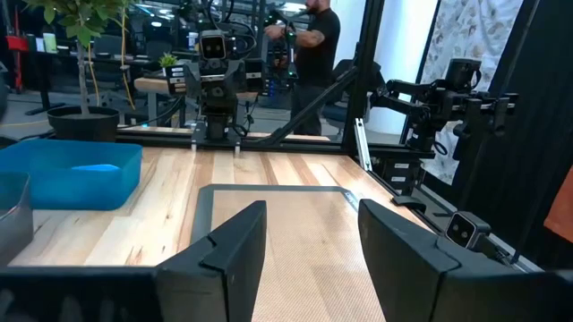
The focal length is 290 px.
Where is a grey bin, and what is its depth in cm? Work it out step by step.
Position in the image: (16, 220)
Edge pixels: (16, 173), (16, 255)
Size in pixels = 255 - 173 = 82 px
True size ~ 9.7 cm
Distance = focal length * true size / size in pixels = 290 * 9.7 / 82 = 34.3 cm
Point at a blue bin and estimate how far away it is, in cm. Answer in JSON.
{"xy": [84, 173], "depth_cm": 40.4}
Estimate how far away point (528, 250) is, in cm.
187.9
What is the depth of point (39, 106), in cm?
392.5
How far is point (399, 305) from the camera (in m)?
0.077
